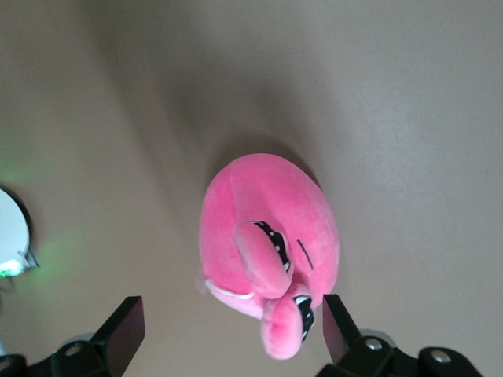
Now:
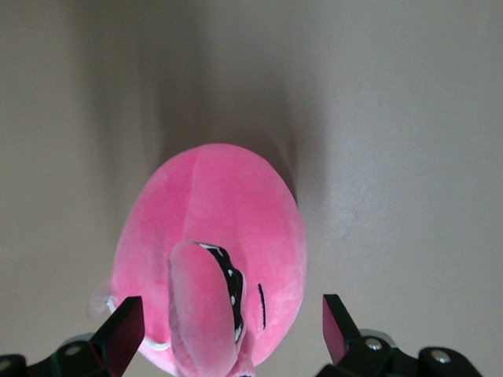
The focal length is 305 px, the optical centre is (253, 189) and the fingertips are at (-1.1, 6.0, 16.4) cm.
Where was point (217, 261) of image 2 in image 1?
[260, 228]
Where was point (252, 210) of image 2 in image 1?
[277, 192]
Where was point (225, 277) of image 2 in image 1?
[268, 236]
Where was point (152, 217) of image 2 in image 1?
[214, 219]
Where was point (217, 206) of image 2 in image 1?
[252, 198]
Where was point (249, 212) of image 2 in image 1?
[275, 195]
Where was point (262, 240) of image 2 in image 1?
[289, 210]
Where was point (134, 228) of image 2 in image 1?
[206, 231]
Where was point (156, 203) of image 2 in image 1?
[214, 210]
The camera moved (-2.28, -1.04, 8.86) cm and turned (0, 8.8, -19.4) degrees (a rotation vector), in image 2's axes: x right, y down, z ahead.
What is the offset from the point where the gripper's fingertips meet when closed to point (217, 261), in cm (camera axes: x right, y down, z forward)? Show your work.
Match in image 1: (260, 228)
Lens distortion: small
With the camera's turn undone = (260, 228) rotated by (0, -8.8, 19.4) degrees = (200, 221)
Parallax in y = 221 - 261 = -40 px
Pixels from centre = 221 - 189 = 32 px
Depth = (focal length * move down - pixels from centre * move ahead) / parallax = (305 * (-1.04) - 32 * 8.86) / (-40) = (-317.2 - 283.52) / (-40) = -600.72 / (-40) = 15.0 cm
Right of the camera = (x - centre x) * depth / focal length = (217 - 253) * 15.0 / 305 = -1.8 cm
Down from the camera = (y - centre y) * depth / focal length = (261 - 189) * 15.0 / 305 = 3.5 cm
From the fingertips = (right, down, depth) - fingertips = (-1.8, 3.5, 15.0) - (-1.1, 6.0, 16.4) = (-0.7, -2.5, -1.4) cm
Between the fingers? no
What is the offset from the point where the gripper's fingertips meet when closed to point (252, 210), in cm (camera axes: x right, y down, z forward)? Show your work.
Match in image 1: (277, 192)
Lens distortion: small
With the camera's turn undone = (277, 192) rotated by (0, -8.8, 19.4) degrees = (229, 192)
Parallax in x = 229 - 252 = -23 px
Pixels from centre = 229 - 253 = -24 px
Depth = (focal length * move right - pixels from centre * move ahead) / parallax = (305 * (-2.28) - (-24) * 8.86) / (-23) = (-695.4 - (-212.64)) / (-23) = -482.76 / (-23) = 21.0 cm
Right of the camera = (x - centre x) * depth / focal length = (252 - 253) * 21.0 / 305 = -0.1 cm
Down from the camera = (y - centre y) * depth / focal length = (210 - 189) * 21.0 / 305 = 1.4 cm
From the fingertips = (right, down, depth) - fingertips = (-0.1, 1.4, 21.0) - (-1.1, 6.0, 16.4) = (1.0, -4.6, 4.6) cm
Between the fingers? no
